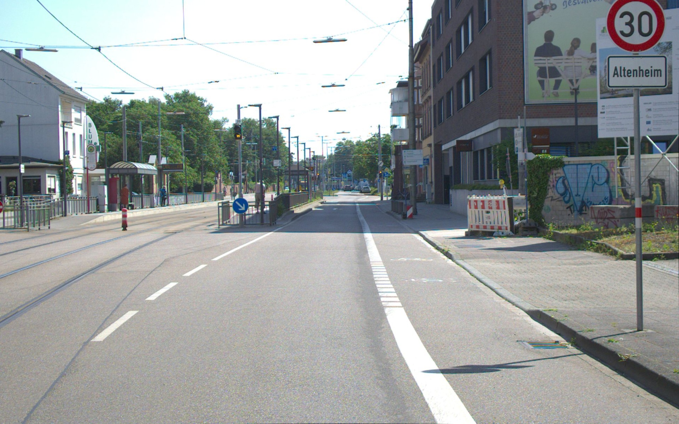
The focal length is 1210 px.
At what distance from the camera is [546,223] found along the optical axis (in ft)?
110

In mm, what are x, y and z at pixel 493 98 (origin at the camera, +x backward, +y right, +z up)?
(-56083, 7216, 5015)

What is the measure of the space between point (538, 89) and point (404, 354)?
131 ft

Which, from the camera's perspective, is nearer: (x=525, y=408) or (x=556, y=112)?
(x=525, y=408)

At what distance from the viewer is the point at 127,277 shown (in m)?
20.7

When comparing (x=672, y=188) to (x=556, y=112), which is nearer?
(x=672, y=188)

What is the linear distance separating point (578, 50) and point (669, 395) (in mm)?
42127

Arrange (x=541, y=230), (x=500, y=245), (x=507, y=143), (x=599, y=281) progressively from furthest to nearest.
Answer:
(x=507, y=143), (x=541, y=230), (x=500, y=245), (x=599, y=281)

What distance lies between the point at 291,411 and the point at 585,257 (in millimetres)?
16347

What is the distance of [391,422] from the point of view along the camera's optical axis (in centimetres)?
809

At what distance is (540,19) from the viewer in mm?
49924

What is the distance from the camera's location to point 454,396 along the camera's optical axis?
29.7ft

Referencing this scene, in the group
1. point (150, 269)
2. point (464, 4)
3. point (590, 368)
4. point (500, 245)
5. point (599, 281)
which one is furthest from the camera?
point (464, 4)

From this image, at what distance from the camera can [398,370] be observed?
1044 centimetres

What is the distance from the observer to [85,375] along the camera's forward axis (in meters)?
9.89

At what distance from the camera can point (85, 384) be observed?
9.57 metres

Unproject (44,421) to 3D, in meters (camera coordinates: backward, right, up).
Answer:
(-8.06, -1.95, -1.42)

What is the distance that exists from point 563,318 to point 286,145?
148 ft

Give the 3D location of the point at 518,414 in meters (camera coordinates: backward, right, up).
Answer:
(-8.33, 1.24, -1.41)

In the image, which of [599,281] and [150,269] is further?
[150,269]

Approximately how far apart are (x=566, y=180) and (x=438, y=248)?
214 inches

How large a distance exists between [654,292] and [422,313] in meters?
3.90

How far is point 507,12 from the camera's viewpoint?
50.0 metres
